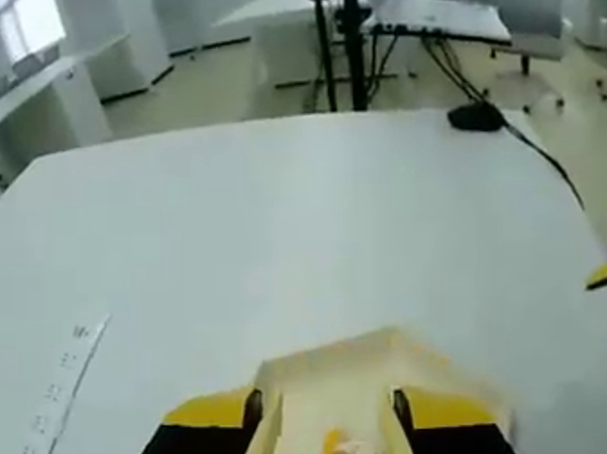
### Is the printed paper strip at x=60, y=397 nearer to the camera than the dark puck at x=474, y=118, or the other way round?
the printed paper strip

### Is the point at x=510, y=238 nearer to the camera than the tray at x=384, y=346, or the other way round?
the tray at x=384, y=346

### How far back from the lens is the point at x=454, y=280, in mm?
362 mm

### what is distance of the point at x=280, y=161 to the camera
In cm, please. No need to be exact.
59 cm

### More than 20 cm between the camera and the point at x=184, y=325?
yes

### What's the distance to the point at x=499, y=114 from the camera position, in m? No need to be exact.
0.55 m

